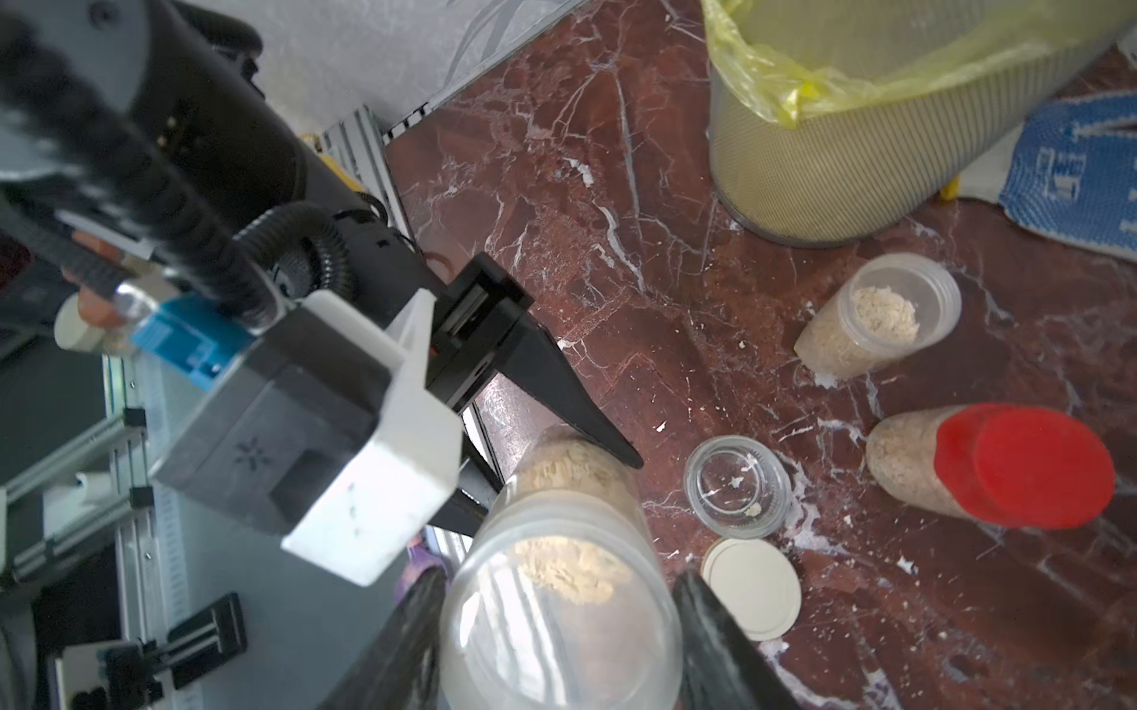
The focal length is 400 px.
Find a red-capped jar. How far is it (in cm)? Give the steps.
Position in the image: (1004, 464)
Edges: (985, 521), (996, 404)
Apparent span = √((996 − 985)² + (521 − 404)²) = 118 px
Physical span ≈ 6.7 cm
Depth = focal length × physical span ÷ apparent span = 400 × 6.7 ÷ 118 = 22.7 cm
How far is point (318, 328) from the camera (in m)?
0.084
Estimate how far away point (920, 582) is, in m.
0.336
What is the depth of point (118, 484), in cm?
62.1
